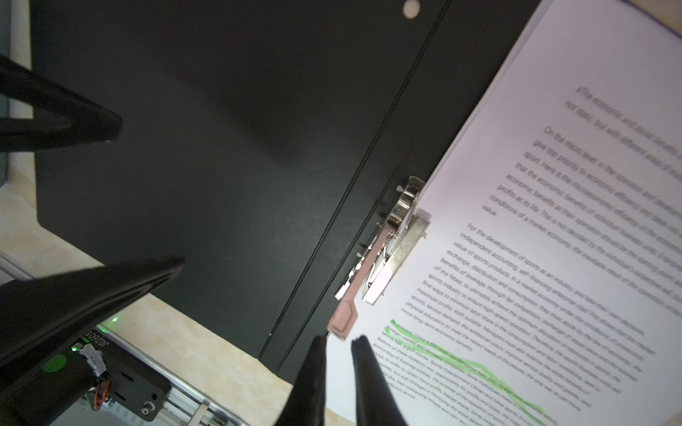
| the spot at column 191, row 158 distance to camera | 16.7 cm. |
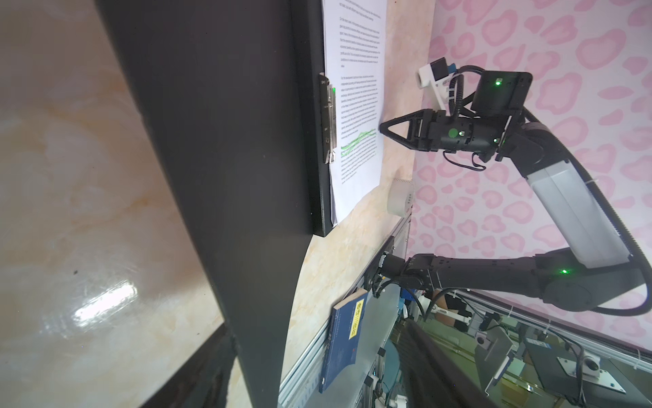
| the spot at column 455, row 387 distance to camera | 6.1 cm. |
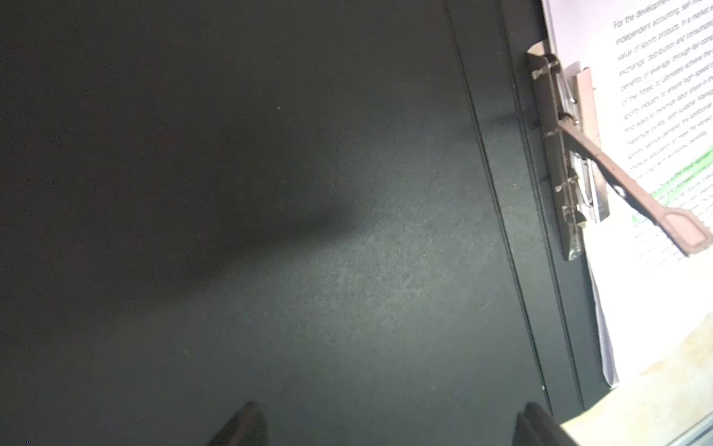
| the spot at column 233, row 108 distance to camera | 12.0 cm. |
